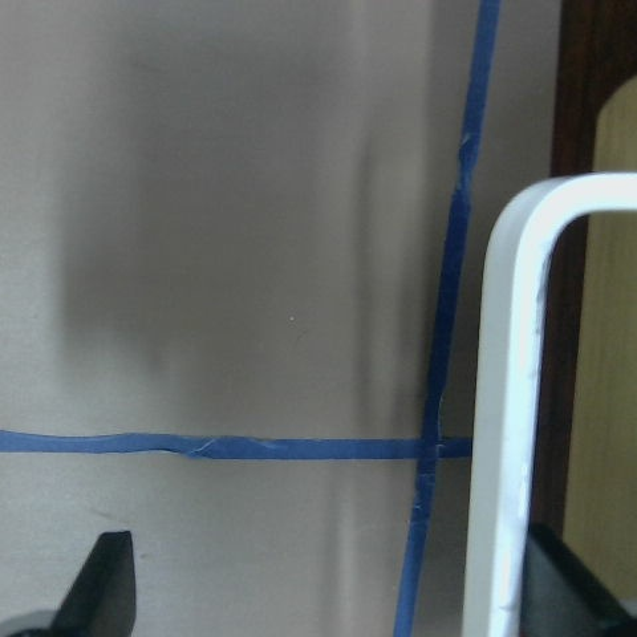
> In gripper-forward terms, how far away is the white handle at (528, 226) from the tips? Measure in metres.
About 0.013m.
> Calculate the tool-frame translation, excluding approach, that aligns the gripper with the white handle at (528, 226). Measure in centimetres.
Shift 5.6cm to the right and 8.2cm up.
